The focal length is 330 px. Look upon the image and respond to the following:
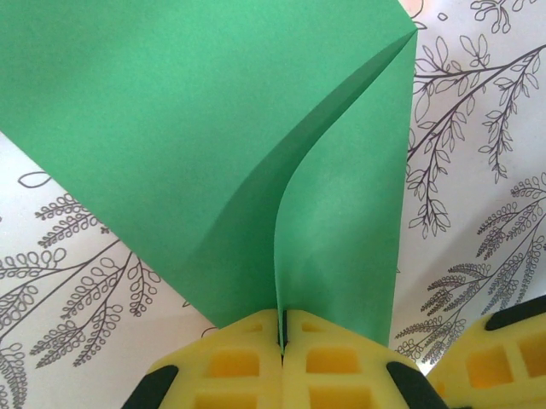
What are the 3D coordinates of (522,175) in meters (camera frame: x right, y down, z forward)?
(0.085, -0.010, 0.113)

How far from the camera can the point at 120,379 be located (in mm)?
85

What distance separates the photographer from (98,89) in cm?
7.5

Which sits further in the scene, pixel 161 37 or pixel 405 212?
pixel 405 212

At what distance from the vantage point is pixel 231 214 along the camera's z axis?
0.086m

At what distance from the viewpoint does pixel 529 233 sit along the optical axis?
117 millimetres

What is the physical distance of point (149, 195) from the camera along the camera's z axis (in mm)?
81

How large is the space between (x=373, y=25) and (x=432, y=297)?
0.086 metres

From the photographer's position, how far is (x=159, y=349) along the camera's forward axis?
0.087 metres

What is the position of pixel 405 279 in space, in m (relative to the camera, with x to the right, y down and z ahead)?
(0.041, 0.024, 0.105)

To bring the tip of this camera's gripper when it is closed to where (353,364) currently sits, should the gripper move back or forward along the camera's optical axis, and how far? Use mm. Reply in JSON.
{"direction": "back", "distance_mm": 24}

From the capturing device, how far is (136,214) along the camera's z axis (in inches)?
3.17

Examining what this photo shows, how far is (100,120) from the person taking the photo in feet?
0.248

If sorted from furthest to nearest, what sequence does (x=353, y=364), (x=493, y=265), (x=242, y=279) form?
(x=493, y=265) → (x=242, y=279) → (x=353, y=364)

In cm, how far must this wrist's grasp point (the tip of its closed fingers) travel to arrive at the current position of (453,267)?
6.1

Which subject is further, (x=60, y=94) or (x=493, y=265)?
(x=493, y=265)

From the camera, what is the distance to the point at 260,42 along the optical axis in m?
0.083

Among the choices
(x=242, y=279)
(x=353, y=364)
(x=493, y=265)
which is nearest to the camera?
(x=353, y=364)

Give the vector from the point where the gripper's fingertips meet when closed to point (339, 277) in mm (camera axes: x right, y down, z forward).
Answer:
(16, -13, 2)

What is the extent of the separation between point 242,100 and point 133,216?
0.129 feet

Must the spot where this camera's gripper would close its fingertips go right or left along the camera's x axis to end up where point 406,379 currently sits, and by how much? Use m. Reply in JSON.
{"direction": "right", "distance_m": 0.021}

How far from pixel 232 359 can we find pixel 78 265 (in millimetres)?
43

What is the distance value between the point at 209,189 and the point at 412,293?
0.238ft

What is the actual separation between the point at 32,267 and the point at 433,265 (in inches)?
4.43

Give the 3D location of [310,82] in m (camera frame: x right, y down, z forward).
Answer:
(0.009, -0.032, 0.087)

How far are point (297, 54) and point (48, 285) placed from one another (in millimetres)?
83
